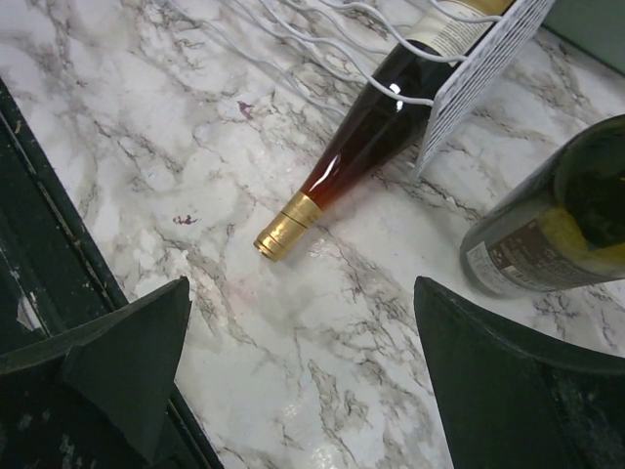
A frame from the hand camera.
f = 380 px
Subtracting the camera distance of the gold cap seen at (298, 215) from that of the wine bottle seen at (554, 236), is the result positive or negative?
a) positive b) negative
b)
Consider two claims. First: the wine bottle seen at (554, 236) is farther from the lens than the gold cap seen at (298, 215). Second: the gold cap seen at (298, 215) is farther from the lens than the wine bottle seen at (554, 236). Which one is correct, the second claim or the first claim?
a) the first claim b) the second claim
b)
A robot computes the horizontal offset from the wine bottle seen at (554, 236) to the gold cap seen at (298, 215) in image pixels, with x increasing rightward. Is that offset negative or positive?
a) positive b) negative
b)
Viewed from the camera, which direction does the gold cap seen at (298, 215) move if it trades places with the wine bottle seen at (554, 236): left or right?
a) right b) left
a)
